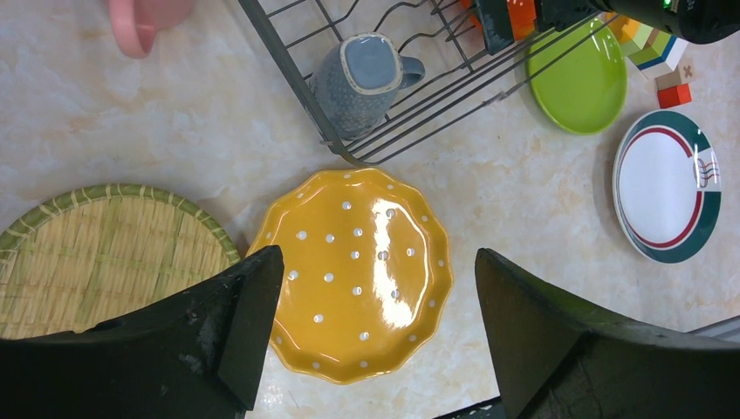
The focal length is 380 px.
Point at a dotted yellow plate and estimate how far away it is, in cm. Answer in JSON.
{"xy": [355, 229], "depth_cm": 35.6}
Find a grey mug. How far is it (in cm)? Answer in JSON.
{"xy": [363, 73], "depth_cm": 25.3}
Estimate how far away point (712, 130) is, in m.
0.55
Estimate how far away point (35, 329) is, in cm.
27.1
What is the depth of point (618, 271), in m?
0.48
